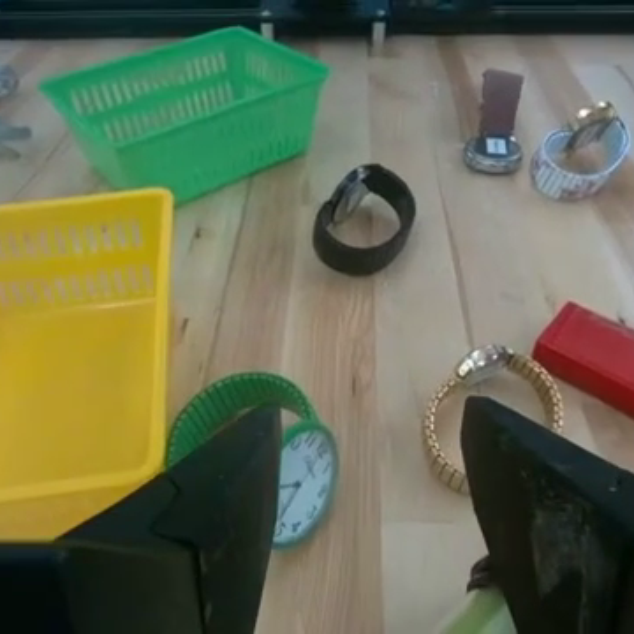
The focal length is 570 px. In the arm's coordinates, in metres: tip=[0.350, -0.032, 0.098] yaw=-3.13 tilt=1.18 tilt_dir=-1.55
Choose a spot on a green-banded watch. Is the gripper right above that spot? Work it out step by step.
Green-banded watch: pixel (309, 483)
Spot straight below the gripper: (368, 630)
Error right in the picture ≈ -0.019 m
Error up in the picture ≈ 0.039 m
Picture right, in the arm's axes = (cos(yaw), sin(yaw)) = (cos(-3.13), sin(-3.13)) = (-1.000, -0.012)
Picture up, in the arm's axes = (-sin(yaw), cos(yaw)) = (0.012, -1.000)
Move = error right × picture right + error up × picture up = -0.019 × (-1.000, -0.012) + 0.039 × (0.012, -1.000) = (0.019, -0.039) m
Target = tip + move = (0.350, -0.032) + (0.019, -0.039) = (0.369, -0.071) m
Distance to move = √(0.019² + (-0.039)²) = 0.043 m
Lined up (within 0.02 m)? 0.043 ≥ 0.02, so no
